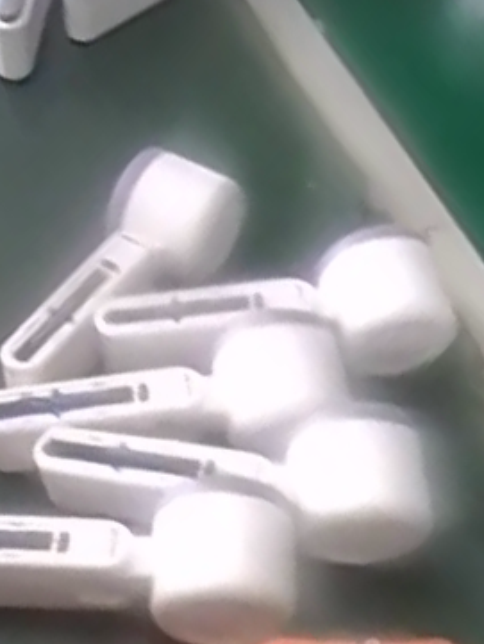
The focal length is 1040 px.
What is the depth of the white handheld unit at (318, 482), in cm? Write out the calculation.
Edges: (45, 489), (437, 489)
Physical span ≈ 16.5 cm
Apparent span = 437 − 45 = 392 px
Depth = focal length × physical span ÷ apparent span = 1040 × 16.5 ÷ 392 = 43.8 cm
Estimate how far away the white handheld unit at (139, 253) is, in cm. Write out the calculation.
Edges: (174, 153), (10, 387)
Physical span ≈ 14.1 cm
Apparent span = √((174 − 10)² + (387 − 153)²) = 286 px
Depth = focal length × physical span ÷ apparent span = 1040 × 14.1 ÷ 286 = 51.3 cm
